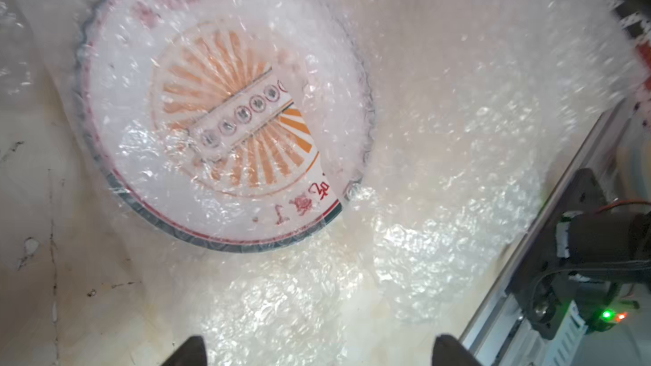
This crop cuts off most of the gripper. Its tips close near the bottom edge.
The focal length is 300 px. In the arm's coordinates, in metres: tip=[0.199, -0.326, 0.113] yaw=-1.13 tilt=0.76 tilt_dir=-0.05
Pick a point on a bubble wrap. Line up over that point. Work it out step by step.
Bubble wrap: at (442, 140)
Going straight down, the gripper lands at: (251, 299)
Gap right in the picture ≈ 0.165 m
Gap up in the picture ≈ 0.116 m
Picture right, in the arm's axes = (cos(yaw), sin(yaw)) = (cos(-1.13), sin(-1.13)) = (0.427, -0.904)
Picture up, in the arm's axes = (-sin(yaw), cos(yaw)) = (0.904, 0.427)
Move = gap right * picture right + gap up * picture up = 0.165 * (0.427, -0.904) + 0.116 * (0.904, 0.427) = (0.175, -0.100) m
Goal = tip + move = (0.199, -0.326) + (0.175, -0.100) = (0.374, -0.426) m
Distance to move = sqrt(0.175^2 + (-0.100)^2) = 0.202 m
Already lined up (within 0.02 m)? 0.202 >= 0.02, so no
